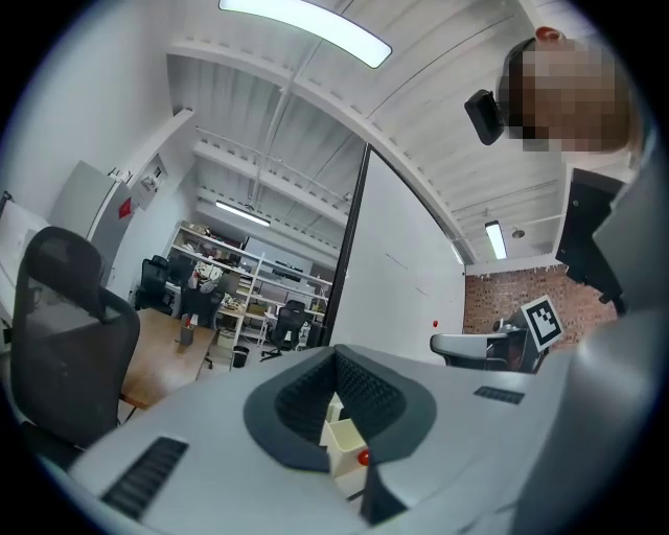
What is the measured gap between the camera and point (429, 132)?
1.387 m

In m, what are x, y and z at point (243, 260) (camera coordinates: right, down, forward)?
(-3.344, -0.187, 5.167)

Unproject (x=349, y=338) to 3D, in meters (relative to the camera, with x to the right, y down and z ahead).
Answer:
(0.032, 0.179, 0.370)

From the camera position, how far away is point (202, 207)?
385.4 centimetres

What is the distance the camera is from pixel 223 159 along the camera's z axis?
2170 mm

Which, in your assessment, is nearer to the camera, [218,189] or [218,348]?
[218,348]

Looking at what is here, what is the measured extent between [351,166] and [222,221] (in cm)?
428.6

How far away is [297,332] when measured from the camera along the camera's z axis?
3034 mm

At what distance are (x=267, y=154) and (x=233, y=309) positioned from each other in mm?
2877

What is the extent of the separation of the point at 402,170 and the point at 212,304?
320.4 centimetres

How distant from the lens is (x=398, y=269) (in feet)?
1.752

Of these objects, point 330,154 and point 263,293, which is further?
point 263,293

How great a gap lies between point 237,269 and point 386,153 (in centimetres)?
401.3

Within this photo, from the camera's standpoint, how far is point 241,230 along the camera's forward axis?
14.910 ft

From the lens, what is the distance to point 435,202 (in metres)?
2.146

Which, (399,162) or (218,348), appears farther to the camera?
(218,348)

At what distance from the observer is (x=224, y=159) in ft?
7.146

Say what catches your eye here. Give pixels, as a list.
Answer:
- box [345,450]
